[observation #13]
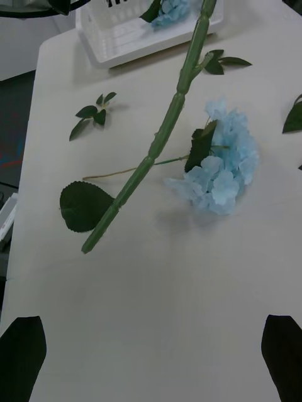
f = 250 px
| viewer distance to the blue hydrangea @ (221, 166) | 34 cm |
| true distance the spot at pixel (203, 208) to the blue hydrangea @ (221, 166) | 8 cm |
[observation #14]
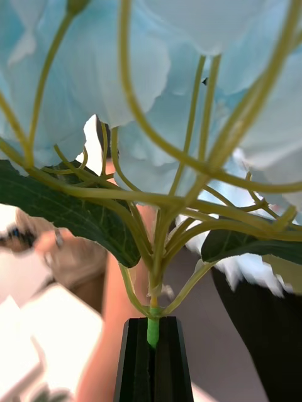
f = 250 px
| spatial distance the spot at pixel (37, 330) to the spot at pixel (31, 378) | 19 cm |
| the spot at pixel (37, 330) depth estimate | 83 cm |
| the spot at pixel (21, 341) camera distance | 79 cm |
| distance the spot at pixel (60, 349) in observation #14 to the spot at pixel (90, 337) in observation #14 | 10 cm |
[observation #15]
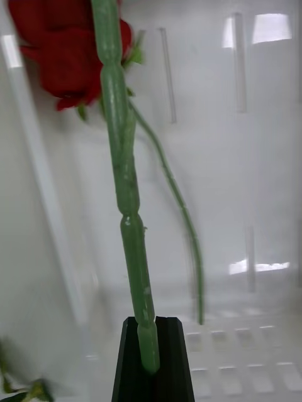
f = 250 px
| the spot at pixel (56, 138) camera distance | 23 cm |
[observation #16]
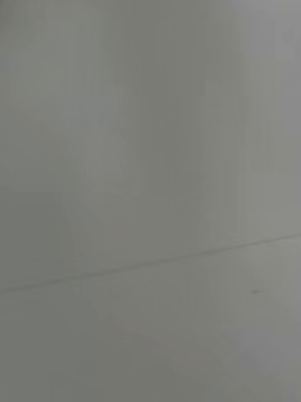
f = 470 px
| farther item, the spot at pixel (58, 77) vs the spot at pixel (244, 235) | the spot at pixel (58, 77) |
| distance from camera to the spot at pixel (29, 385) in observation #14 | 64 cm |
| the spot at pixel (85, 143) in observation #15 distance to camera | 23 cm |
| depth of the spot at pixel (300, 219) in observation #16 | 37 cm |
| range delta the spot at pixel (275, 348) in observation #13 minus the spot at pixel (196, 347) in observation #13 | -21 cm |
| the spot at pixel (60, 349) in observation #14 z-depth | 71 cm |
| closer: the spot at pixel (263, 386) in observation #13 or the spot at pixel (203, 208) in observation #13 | the spot at pixel (263, 386) in observation #13 |
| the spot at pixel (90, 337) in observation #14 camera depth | 70 cm |
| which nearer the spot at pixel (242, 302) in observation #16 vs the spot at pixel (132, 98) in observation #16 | the spot at pixel (242, 302) in observation #16 |
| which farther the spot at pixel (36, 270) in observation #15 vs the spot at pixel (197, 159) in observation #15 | the spot at pixel (36, 270) in observation #15 |
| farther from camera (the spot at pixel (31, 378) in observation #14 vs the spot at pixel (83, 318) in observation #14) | the spot at pixel (83, 318) in observation #14 |
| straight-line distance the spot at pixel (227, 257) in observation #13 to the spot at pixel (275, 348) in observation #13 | 26 cm |
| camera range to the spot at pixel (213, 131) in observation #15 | 22 cm |
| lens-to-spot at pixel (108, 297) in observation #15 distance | 27 cm |
